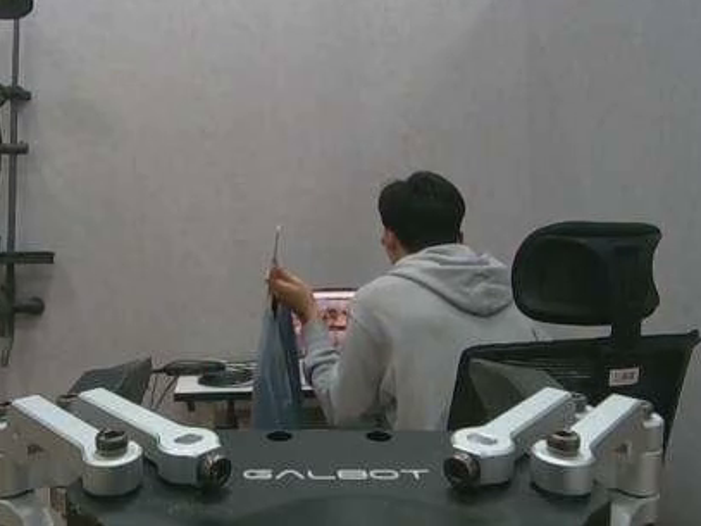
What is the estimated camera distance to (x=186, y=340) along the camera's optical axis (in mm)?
2305

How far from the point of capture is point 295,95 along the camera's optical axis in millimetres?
2376

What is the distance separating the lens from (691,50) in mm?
1658

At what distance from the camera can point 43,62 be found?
220.4 centimetres

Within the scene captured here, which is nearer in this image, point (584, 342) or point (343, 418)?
point (584, 342)

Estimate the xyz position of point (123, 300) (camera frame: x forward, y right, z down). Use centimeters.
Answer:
(226.1, -77.8, 13.0)

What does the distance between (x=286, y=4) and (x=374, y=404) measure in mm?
1569

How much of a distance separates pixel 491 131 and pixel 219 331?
122.2 centimetres

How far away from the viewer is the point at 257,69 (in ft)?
7.706

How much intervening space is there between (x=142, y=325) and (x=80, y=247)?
13.40 inches

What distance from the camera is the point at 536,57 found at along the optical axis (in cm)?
244.8

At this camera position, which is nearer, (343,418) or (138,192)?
(343,418)

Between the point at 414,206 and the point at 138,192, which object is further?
the point at 138,192

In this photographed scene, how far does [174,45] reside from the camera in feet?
7.518

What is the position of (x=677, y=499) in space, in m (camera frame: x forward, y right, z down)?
(1.753, 0.783, 0.566)

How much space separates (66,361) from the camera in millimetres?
2224

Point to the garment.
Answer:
(276,380)

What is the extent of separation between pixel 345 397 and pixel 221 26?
4.925 ft
